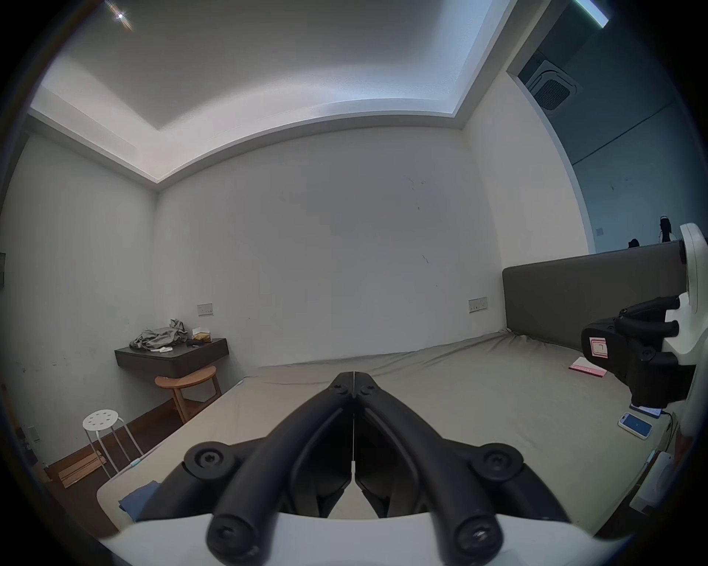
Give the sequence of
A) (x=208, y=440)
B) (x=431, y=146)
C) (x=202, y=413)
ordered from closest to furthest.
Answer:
(x=208, y=440)
(x=202, y=413)
(x=431, y=146)

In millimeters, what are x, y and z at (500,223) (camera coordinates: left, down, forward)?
(-1172, -486, 1372)

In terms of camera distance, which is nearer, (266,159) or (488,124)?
(488,124)

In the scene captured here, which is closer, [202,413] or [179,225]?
[202,413]

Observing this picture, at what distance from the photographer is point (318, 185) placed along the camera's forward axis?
1.488m

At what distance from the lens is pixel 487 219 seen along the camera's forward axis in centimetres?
146.0

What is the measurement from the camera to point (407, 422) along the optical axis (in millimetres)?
64

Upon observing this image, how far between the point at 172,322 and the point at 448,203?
100.91 inches

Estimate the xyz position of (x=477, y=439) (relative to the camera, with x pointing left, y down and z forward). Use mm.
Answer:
(-375, 474, 451)

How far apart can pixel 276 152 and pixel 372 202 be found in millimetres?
970

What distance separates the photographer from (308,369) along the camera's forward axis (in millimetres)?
1305

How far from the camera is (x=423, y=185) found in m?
1.475

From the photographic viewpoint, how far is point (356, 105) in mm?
1402

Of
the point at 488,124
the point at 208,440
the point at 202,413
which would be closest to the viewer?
the point at 208,440

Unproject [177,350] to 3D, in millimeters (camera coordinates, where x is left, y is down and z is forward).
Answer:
(1196, 452, 1042)

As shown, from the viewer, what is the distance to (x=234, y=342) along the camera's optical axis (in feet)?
4.812

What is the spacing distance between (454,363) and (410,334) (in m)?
0.430

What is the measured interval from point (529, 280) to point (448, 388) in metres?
0.935

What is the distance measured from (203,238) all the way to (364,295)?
4.797 ft

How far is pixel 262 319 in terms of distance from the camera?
1.467 meters

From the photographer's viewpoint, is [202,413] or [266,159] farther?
[266,159]

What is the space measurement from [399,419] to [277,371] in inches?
58.59

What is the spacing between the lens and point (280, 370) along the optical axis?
1.329 metres
